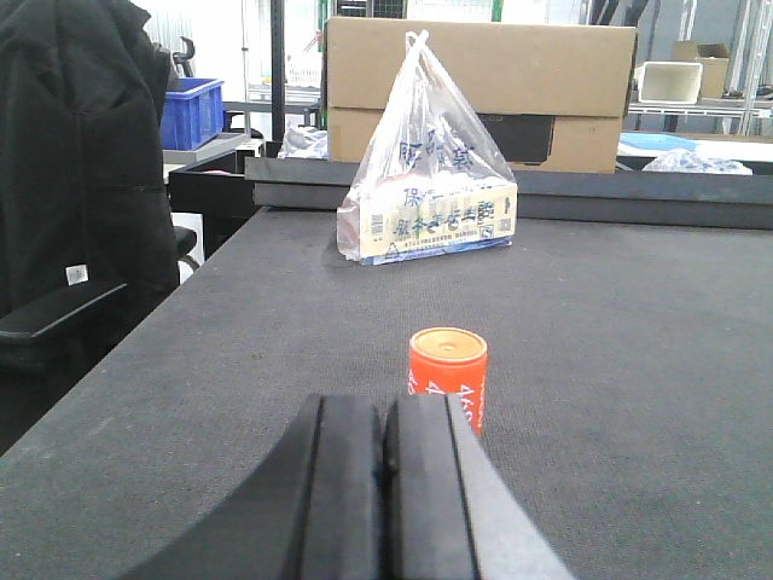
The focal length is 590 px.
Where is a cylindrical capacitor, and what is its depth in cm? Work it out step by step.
Location: (447, 376)
Edges: (409, 378), (485, 382)
Size in the image = sqrt((485 - 409)^2 + (382 - 378)^2) = 76 px
Physical size ≈ 4.5 cm
Depth = focal length * physical size / size in the image = 590 * 4.5 / 76 = 34.9 cm
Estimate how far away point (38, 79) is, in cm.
88.1
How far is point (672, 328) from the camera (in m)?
0.552
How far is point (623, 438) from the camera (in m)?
0.386
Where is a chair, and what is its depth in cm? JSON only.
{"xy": [73, 183], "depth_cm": 93.4}
